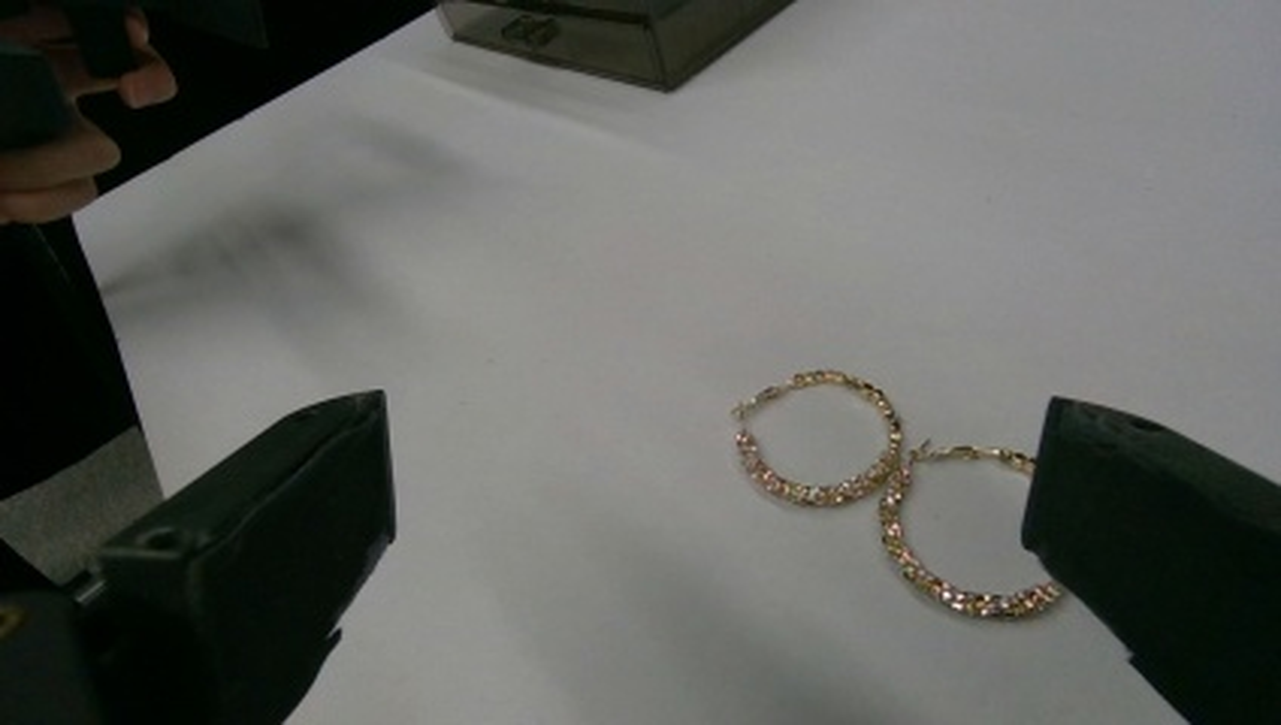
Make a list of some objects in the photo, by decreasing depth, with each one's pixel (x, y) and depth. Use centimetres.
- gold hoop earring: [808, 496], 16.6 cm
- gold hoop earring: [1034, 599], 13.6 cm

